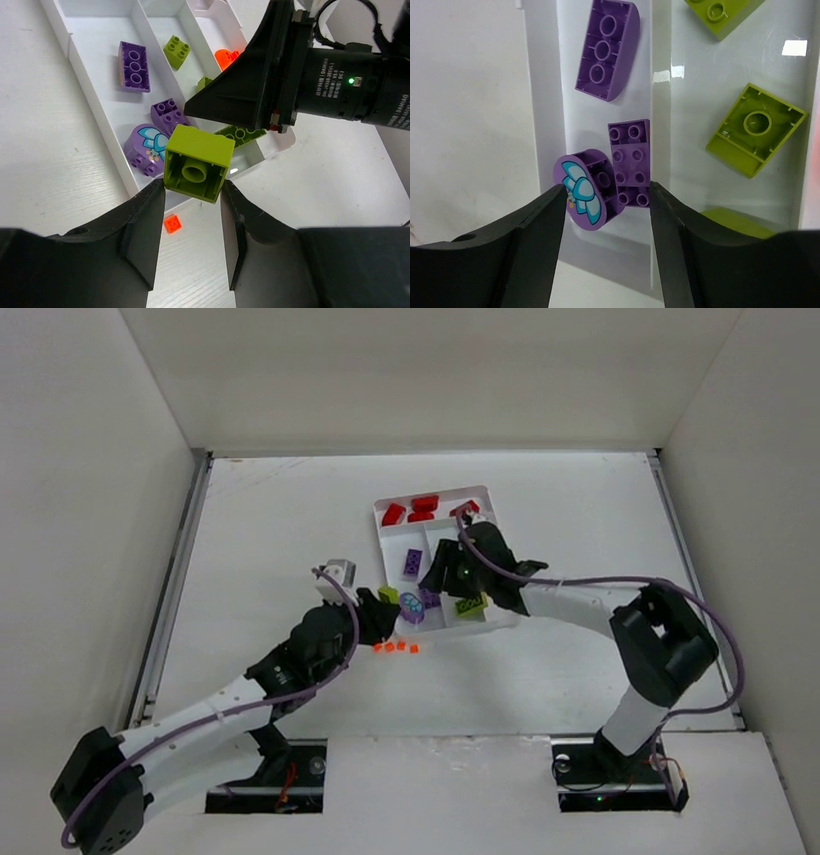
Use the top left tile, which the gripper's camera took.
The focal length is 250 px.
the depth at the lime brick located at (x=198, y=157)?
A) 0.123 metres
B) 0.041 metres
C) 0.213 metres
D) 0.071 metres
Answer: A
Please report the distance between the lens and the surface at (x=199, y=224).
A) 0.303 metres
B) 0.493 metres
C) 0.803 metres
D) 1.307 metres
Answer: A
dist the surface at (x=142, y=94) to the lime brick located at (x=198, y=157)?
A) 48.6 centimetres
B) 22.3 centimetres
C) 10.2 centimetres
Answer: B
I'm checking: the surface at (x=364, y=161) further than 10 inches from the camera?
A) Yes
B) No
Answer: A
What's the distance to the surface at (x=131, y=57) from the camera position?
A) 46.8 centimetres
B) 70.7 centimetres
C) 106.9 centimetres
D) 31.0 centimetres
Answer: D
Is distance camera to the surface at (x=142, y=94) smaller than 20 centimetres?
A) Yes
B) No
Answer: B
